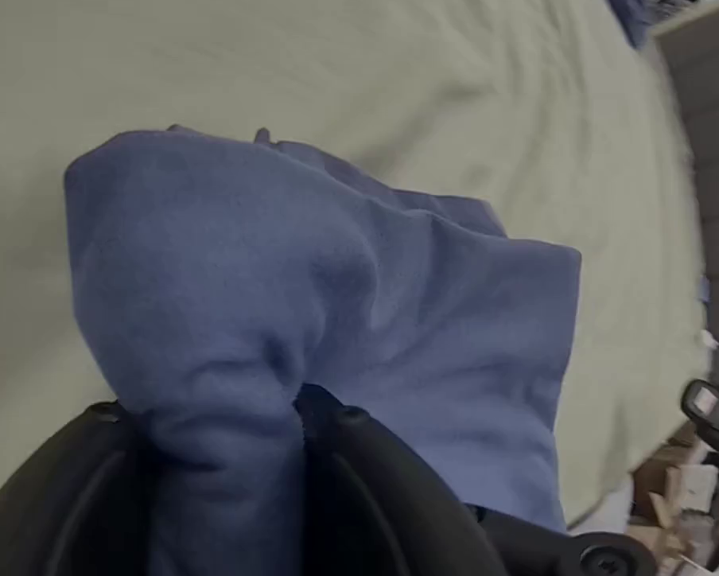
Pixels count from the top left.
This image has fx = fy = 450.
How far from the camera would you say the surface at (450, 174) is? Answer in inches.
8.8 in
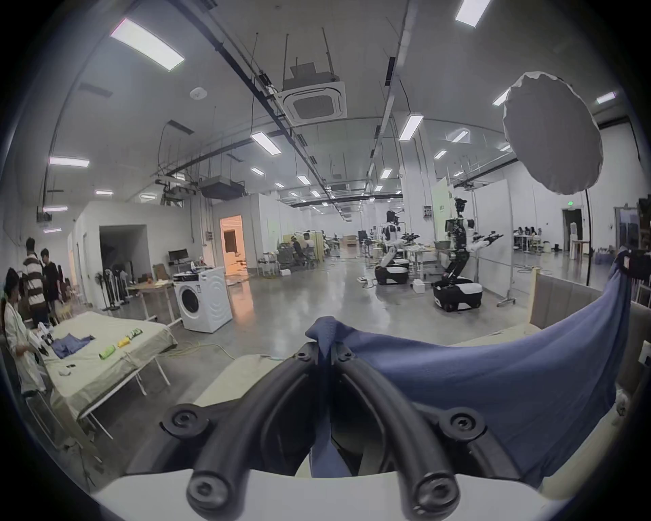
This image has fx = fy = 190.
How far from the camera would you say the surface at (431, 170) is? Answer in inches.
204.9 in
